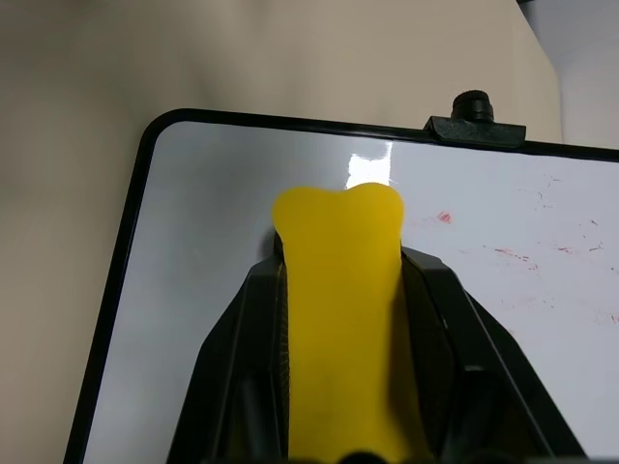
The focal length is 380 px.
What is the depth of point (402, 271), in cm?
9.2
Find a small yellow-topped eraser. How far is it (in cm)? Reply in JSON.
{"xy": [353, 391], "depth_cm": 8.2}
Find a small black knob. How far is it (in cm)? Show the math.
Pixel: (471, 105)
Edge pixels: (472, 121), (474, 90)
Apparent span = √((474 − 472)² + (121 − 90)²) = 31 px
Real span ≈ 1.0 cm
Depth = focal length × real span / apparent span = 380 × 1.0 / 31 = 12.3 cm
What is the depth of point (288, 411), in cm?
7.3
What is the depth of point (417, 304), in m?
0.080
